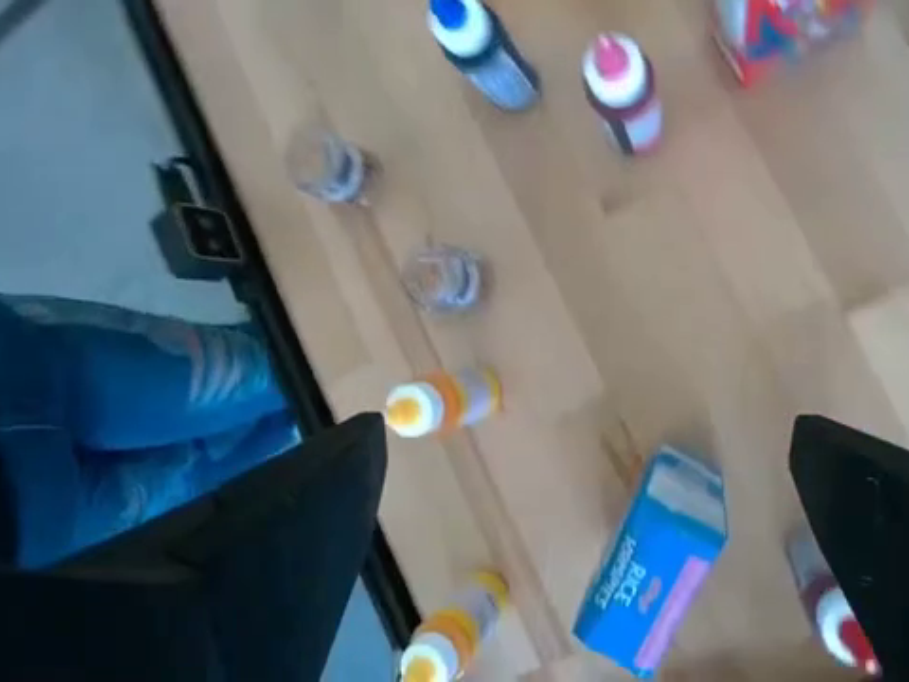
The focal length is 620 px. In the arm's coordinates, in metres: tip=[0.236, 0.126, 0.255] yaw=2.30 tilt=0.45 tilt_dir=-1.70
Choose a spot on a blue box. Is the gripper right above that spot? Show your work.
Blue box: pixel (654, 565)
Going straight down, the gripper lands at: (693, 357)
Error right in the picture ≈ -0.007 m
Error up in the picture ≈ -0.078 m
Picture right, in the arm's axes = (cos(yaw), sin(yaw)) = (cos(2.30), sin(2.30)) = (-0.666, 0.746)
Picture up, in the arm's axes = (-sin(yaw), cos(yaw)) = (-0.746, -0.666)
Move = error right × picture right + error up × picture up = -0.007 × (-0.666, 0.746) + (-0.078) × (-0.746, -0.666) = (0.063, 0.047) m
New position = tip + move = (0.236, 0.126) + (0.063, 0.047) = (0.299, 0.173) m
Length of the move = √(0.063² + 0.047²) = 0.079 m
Lined up (within 0.02 m)? 0.079 ≥ 0.02, so no
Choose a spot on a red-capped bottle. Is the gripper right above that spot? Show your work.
Red-capped bottle: pixel (836, 622)
Going straight down, the gripper lands at: (693, 357)
Error right in the picture ≈ 0.066 m
Error up in the picture ≈ -0.108 m
Picture right, in the arm's axes = (cos(yaw), sin(yaw)) = (cos(2.30), sin(2.30)) = (-0.666, 0.746)
Picture up, in the arm's axes = (-sin(yaw), cos(yaw)) = (-0.746, -0.666)
Move = error right × picture right + error up × picture up = 0.066 × (-0.666, 0.746) + (-0.108) × (-0.746, -0.666) = (0.037, 0.121) m
New position = tip + move = (0.236, 0.126) + (0.037, 0.121) = (0.273, 0.247) m
Length of the move = √(0.037² + 0.121²) = 0.127 m
Lined up (within 0.02 m)? 0.127 ≥ 0.02, so no
